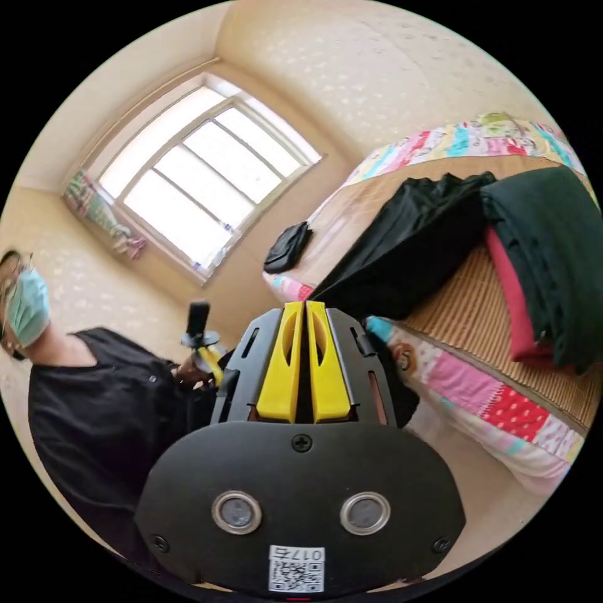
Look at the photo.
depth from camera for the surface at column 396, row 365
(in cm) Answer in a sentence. The camera is separated from the surface at column 396, row 365 by 28.7 cm.
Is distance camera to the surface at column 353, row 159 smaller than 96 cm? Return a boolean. False
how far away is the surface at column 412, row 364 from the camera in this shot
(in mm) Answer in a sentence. The surface at column 412, row 364 sits 255 mm from the camera.
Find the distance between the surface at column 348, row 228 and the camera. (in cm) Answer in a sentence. The surface at column 348, row 228 sits 66.8 cm from the camera.
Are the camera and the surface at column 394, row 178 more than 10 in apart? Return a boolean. True
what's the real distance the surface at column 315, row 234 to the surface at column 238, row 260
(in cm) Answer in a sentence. The actual distance between the surface at column 315, row 234 and the surface at column 238, row 260 is close to 83.3 cm.
